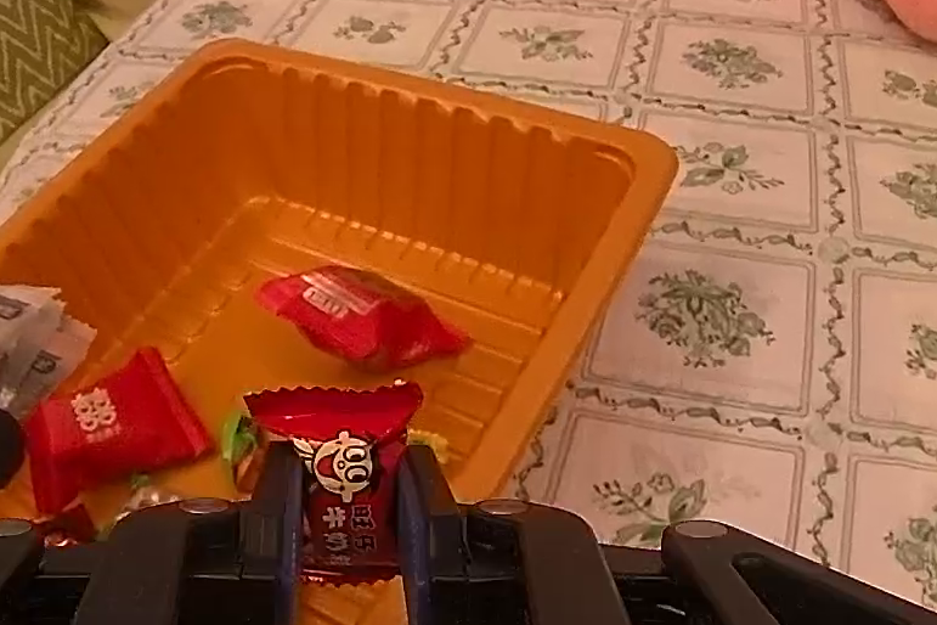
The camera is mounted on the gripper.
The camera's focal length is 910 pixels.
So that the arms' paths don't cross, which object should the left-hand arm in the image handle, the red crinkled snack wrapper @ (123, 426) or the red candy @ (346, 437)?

the red crinkled snack wrapper

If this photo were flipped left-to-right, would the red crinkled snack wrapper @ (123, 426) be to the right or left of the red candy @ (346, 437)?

right

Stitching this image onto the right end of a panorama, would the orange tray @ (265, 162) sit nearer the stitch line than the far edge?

yes

